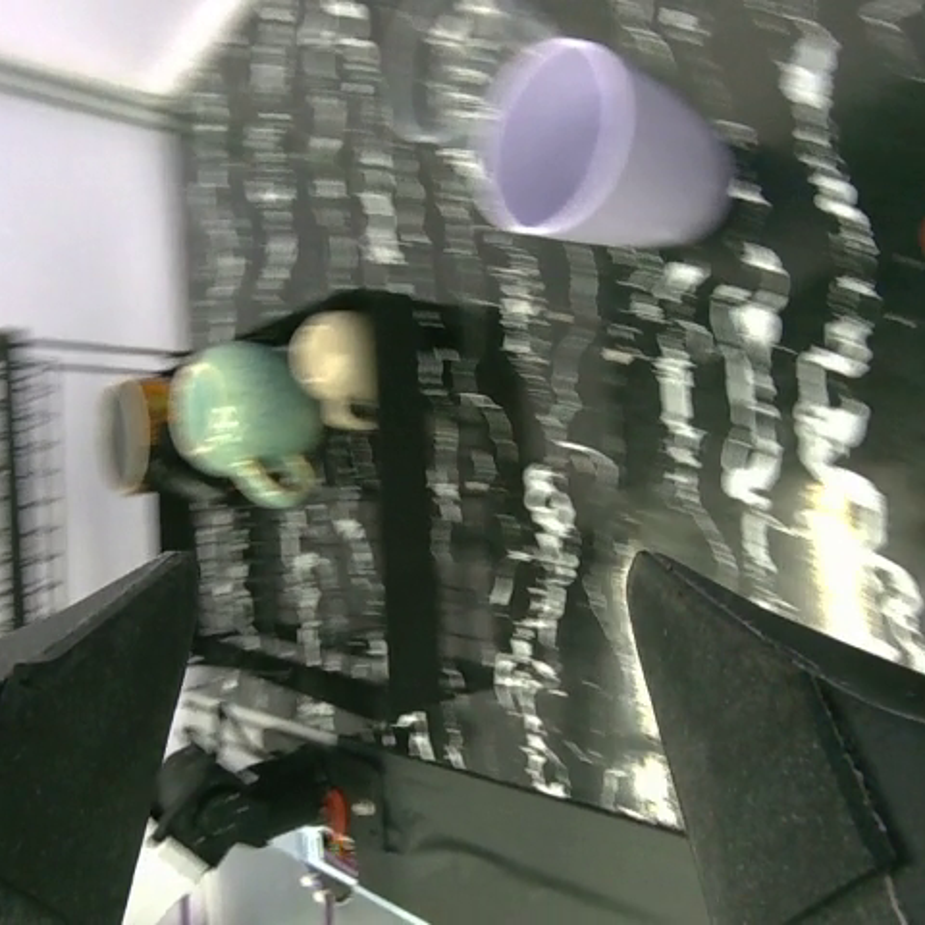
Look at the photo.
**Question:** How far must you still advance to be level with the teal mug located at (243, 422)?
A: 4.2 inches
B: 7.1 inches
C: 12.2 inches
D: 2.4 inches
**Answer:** C: 12.2 inches

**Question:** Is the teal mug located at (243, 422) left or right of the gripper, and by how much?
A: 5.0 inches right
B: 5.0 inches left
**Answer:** B: 5.0 inches left

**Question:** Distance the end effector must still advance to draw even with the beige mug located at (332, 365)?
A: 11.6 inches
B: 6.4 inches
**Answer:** A: 11.6 inches

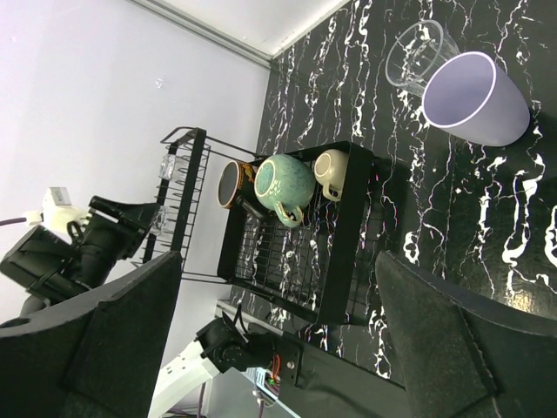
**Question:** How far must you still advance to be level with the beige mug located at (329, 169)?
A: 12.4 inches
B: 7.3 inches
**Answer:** A: 12.4 inches

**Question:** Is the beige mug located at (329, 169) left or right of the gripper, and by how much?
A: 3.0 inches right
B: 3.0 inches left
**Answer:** A: 3.0 inches right

